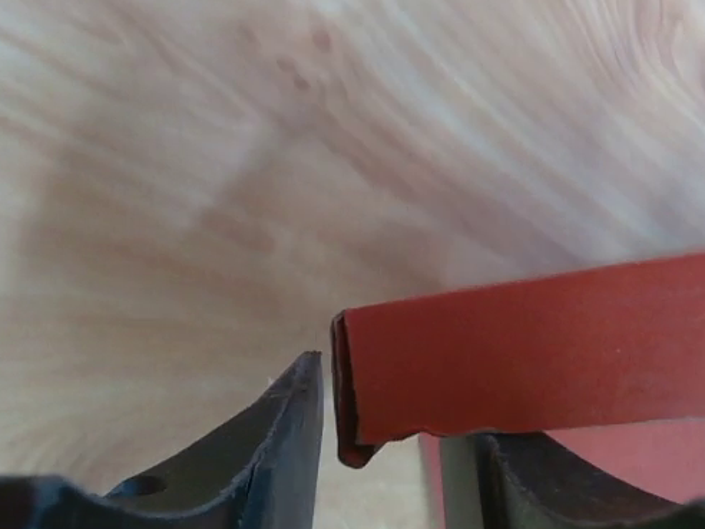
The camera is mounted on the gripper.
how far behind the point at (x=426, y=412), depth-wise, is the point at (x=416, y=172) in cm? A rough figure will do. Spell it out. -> Seven centimetres
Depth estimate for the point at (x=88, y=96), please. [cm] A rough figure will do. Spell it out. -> Thirteen centimetres
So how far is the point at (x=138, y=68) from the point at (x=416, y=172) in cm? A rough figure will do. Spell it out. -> Seven centimetres
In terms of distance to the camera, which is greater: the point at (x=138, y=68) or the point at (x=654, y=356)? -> The point at (x=138, y=68)
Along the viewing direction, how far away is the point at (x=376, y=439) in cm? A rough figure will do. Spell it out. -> Ten centimetres
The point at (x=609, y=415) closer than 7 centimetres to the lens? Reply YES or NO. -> NO
